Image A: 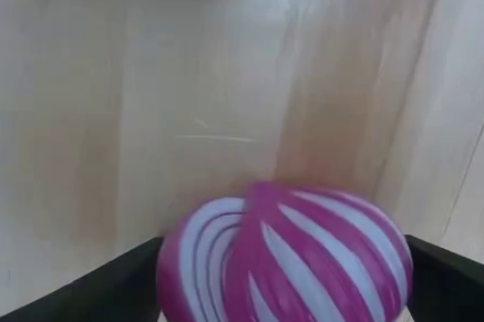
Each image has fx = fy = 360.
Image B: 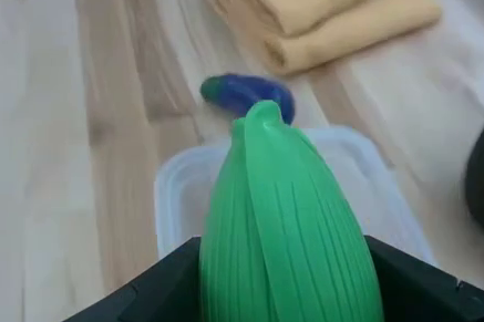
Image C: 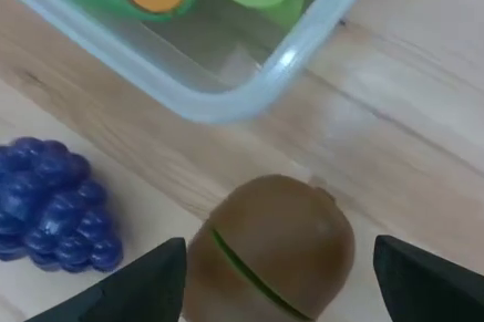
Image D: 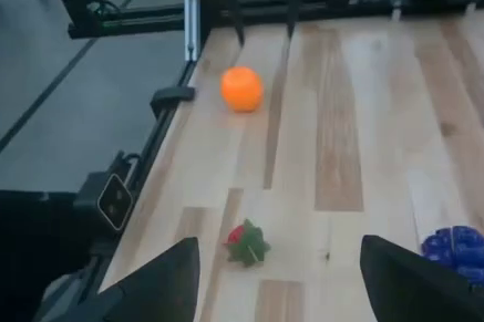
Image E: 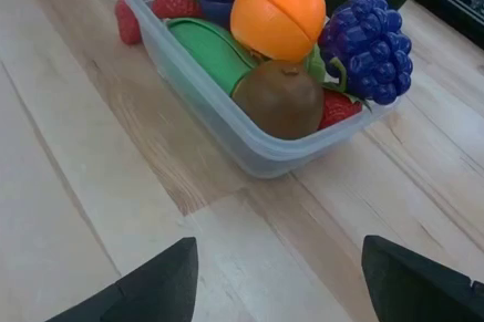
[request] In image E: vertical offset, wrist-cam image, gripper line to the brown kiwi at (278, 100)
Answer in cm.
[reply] 3.3 up
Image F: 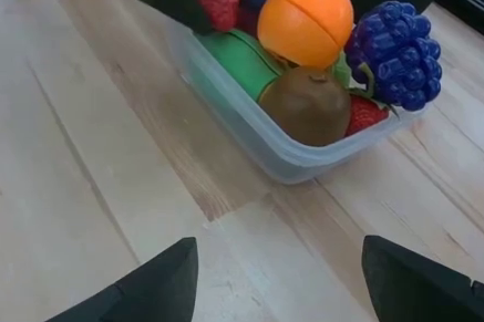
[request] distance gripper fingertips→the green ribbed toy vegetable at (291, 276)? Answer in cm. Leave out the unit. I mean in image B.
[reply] 3.5
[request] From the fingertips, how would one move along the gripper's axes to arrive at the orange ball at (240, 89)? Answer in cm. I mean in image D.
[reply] 1.9 left / 1.5 up / 35.6 forward
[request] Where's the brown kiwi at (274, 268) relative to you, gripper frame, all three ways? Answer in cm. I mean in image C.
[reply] 0.2 left / 0.5 down / 0.3 back
